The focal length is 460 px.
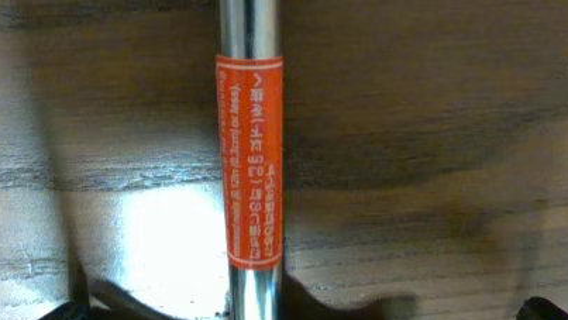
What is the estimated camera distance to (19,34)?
0.07m

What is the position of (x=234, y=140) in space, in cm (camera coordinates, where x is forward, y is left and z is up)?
(7.4, 0.8, 0.3)

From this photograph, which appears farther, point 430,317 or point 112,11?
point 430,317

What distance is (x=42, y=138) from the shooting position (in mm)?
79

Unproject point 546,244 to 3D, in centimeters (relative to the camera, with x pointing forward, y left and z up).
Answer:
(10.0, -5.6, -1.8)

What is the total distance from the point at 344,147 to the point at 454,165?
2.2 centimetres

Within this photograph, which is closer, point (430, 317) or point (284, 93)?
point (284, 93)

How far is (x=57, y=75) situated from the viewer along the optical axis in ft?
0.25

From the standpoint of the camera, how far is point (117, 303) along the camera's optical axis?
9.5 centimetres

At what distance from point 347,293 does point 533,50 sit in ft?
0.19

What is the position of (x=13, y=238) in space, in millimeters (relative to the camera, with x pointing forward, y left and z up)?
(86, 54, -16)

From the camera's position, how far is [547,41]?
0.270 ft

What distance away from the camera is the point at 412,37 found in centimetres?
7.9

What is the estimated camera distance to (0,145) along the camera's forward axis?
79 millimetres

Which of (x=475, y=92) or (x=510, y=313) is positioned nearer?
(x=475, y=92)

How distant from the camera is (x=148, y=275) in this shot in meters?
0.09

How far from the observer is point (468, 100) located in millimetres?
85

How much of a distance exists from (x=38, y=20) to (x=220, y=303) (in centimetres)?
6.5

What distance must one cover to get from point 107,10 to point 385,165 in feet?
0.18
